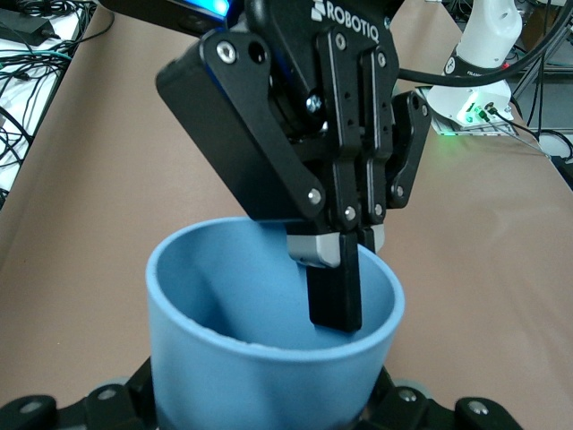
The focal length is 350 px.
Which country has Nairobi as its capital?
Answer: Kenya
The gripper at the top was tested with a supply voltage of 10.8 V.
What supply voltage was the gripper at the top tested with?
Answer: 10.8 V
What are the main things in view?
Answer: Blue cup, black grippers, white robot base, cables
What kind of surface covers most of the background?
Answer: It is a plain, flat, brownish tabletop.
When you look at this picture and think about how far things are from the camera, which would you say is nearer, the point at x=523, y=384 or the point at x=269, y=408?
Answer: The point at x=269, y=408
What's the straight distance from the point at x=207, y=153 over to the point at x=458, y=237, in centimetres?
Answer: 66.9cm
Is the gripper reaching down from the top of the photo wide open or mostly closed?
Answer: Mostly closed
